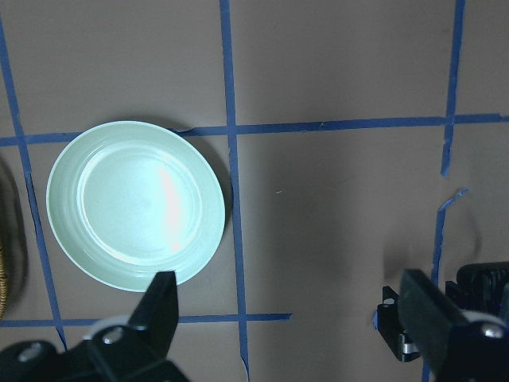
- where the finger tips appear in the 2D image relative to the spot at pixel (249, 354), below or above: Above.
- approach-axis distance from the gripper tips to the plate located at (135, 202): 26.4 centimeters.
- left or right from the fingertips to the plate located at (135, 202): Left.
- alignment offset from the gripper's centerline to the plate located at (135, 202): 16.1 centimeters to the left, then 3.1 centimeters down.
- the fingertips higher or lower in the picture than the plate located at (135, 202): Lower.
